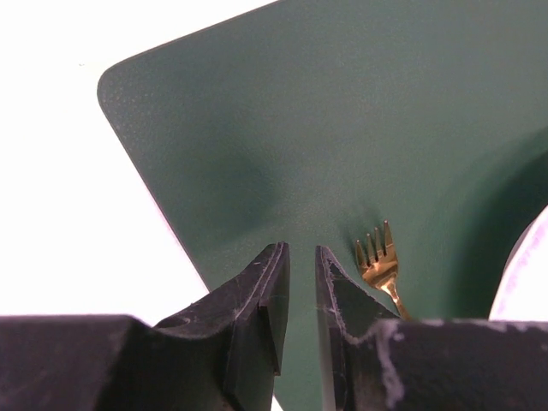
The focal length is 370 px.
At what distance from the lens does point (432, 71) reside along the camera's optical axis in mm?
185

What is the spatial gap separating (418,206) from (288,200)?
0.08 metres

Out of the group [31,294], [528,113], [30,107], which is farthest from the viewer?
[528,113]

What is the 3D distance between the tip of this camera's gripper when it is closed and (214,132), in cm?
6.7

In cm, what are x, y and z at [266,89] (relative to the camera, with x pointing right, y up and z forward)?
(-0.3, 5.3, 17.0)

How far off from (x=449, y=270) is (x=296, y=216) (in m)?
0.11

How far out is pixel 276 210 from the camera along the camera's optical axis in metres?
0.19

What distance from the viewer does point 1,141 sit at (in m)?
0.15

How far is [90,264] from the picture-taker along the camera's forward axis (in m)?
0.18

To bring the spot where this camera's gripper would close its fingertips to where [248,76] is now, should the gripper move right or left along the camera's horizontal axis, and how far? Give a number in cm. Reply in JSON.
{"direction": "left", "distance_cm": 2.2}

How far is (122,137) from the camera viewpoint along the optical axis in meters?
0.16

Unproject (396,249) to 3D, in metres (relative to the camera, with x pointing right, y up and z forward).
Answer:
(0.073, -0.026, 0.212)

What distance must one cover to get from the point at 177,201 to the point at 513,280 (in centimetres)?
18.6

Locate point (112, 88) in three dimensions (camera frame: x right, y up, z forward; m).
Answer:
(-0.065, 0.047, 0.158)

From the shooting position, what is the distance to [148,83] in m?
0.16

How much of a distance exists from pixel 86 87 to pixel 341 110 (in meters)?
0.11

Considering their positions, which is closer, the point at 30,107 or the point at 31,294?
the point at 30,107

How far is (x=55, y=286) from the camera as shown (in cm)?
17.6

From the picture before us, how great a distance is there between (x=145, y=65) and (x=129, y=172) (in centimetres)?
4.5

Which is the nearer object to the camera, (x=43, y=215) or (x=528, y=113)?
(x=43, y=215)

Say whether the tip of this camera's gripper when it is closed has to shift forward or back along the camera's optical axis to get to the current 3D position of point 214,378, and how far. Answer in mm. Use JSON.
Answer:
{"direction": "back", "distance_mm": 94}

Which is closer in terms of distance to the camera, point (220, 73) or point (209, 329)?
point (209, 329)

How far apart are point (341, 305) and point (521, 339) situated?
56 mm

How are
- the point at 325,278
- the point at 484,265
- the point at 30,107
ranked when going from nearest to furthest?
the point at 325,278, the point at 30,107, the point at 484,265

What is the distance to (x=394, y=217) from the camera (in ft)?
0.67

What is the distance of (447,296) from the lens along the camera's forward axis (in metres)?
0.23

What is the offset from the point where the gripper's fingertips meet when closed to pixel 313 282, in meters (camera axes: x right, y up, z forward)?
(0.012, -0.024, 0.057)
